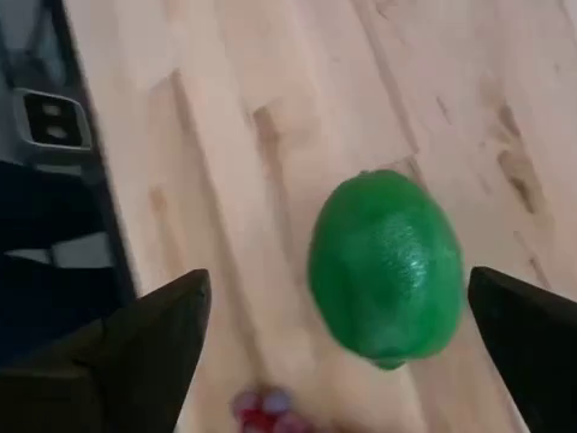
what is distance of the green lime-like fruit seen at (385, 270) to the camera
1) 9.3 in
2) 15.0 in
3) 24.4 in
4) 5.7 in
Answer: 4
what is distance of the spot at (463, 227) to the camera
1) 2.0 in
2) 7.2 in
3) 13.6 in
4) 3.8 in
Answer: 2
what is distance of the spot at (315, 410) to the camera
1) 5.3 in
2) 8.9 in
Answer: 2
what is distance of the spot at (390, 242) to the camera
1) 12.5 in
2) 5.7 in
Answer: 2
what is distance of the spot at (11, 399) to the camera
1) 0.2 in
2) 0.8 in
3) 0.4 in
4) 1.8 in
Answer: 4
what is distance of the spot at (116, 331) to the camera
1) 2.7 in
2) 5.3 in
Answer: 1
